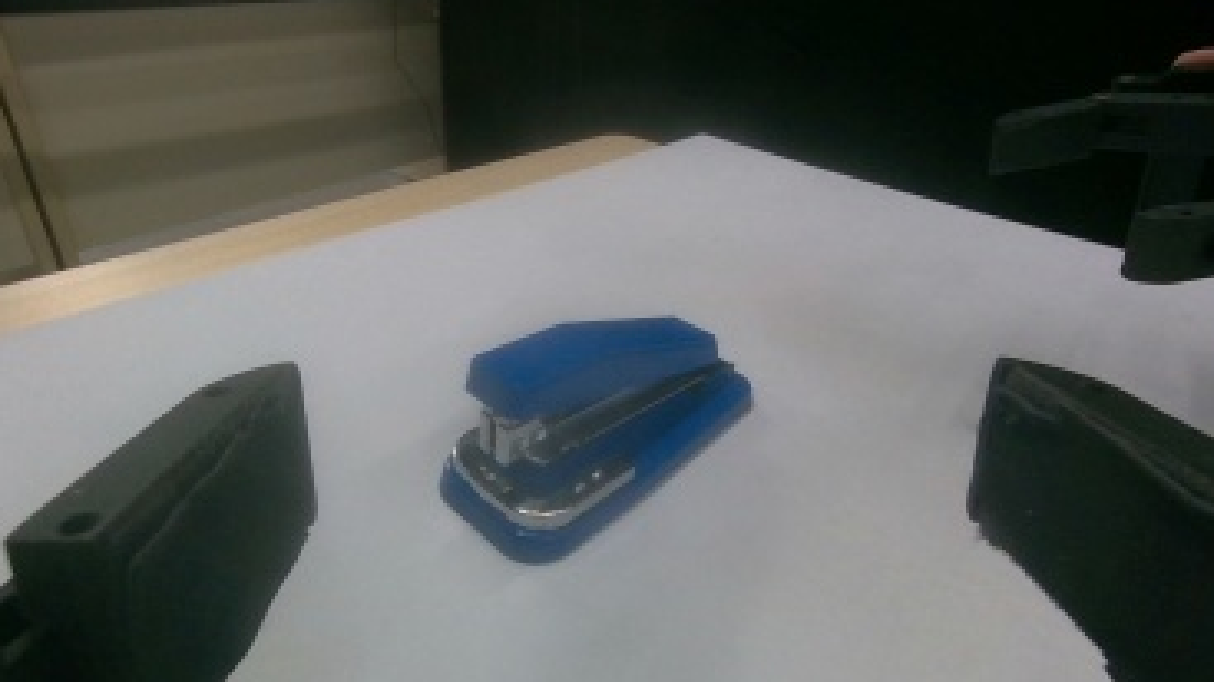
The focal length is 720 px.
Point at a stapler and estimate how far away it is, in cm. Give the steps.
Position in the image: (610, 395)
Opposite edges: (459, 511), (683, 324)
Size in the image = sqrt((683 - 459)**2 + (511 - 324)**2) = 292 px
Physical size ~ 11.1 cm
Distance from the camera = focal length * physical size / size in the image = 720 * 11.1 / 292 = 27.4 cm
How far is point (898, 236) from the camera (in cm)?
48.6
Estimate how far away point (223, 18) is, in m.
1.373
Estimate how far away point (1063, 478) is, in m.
0.072
